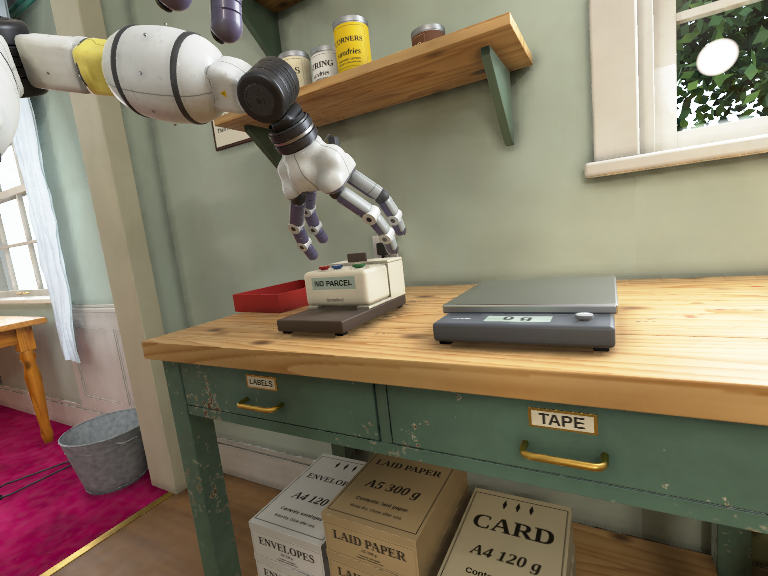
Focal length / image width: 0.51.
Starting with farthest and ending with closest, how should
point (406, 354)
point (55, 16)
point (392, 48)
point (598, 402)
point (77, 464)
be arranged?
point (77, 464) > point (55, 16) > point (392, 48) > point (406, 354) > point (598, 402)

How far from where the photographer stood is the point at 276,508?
1.006m

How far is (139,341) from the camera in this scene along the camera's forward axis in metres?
1.671

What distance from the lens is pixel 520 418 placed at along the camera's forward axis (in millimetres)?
514

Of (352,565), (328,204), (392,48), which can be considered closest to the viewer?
(352,565)

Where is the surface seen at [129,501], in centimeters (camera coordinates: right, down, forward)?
(-110.6, 92.8, 173.3)

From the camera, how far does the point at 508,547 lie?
31.83 inches

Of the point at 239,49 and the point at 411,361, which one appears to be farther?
the point at 239,49

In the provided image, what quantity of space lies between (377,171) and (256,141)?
1.255ft

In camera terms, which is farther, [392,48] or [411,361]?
[392,48]

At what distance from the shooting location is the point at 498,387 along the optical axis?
493mm

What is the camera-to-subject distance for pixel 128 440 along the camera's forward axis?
5.824ft

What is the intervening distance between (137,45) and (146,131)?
50.32 inches

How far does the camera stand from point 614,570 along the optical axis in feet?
3.054

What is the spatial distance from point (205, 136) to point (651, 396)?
5.479 ft

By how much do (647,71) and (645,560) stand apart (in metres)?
1.125

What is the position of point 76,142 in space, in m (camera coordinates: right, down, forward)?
(-1.559, -0.737, 2.021)

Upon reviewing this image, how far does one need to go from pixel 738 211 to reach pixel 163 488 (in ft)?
7.376

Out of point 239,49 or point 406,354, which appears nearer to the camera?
point 406,354

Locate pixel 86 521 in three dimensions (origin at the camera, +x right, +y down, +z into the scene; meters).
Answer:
(-1.217, 0.955, 1.631)

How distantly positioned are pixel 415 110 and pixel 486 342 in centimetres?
82.0

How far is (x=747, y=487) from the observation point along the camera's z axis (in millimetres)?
410

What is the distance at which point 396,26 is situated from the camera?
1.122 metres
